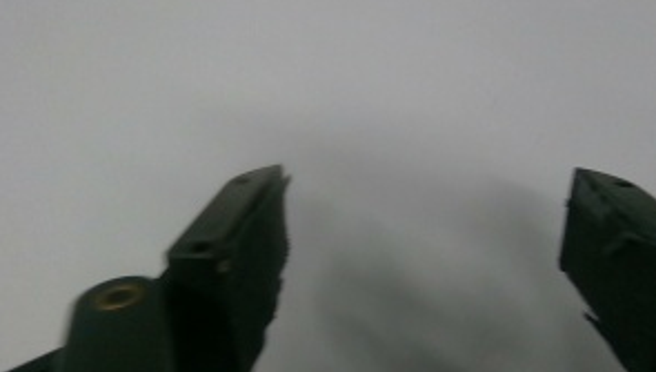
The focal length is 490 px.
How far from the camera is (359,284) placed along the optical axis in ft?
0.42

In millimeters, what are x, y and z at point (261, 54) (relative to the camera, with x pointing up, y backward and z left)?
(46, -173, 23)

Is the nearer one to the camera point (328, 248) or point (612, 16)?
point (328, 248)

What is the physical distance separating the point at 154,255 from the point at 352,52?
92mm

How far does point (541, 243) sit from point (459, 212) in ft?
0.08

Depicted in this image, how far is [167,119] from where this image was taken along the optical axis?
16.2cm

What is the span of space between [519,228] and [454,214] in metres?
0.02

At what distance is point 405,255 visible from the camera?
0.13m

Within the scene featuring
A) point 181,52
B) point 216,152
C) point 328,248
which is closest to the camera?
point 328,248

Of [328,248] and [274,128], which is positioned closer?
[328,248]

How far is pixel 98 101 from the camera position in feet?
0.55

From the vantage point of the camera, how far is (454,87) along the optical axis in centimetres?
15.7

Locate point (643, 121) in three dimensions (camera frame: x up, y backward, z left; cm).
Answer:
(2.1, -14.3, -10.0)

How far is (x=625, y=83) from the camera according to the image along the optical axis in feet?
0.50

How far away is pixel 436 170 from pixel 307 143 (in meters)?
0.04

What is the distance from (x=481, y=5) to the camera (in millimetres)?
177

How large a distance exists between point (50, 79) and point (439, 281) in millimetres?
148

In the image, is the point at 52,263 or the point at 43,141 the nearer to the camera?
the point at 52,263

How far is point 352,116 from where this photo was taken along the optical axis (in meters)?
0.15

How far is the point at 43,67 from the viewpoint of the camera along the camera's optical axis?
179 millimetres

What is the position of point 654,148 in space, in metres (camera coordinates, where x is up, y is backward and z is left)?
(0.012, -0.138, -0.100)

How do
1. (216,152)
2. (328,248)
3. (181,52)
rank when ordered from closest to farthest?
(328,248) < (216,152) < (181,52)
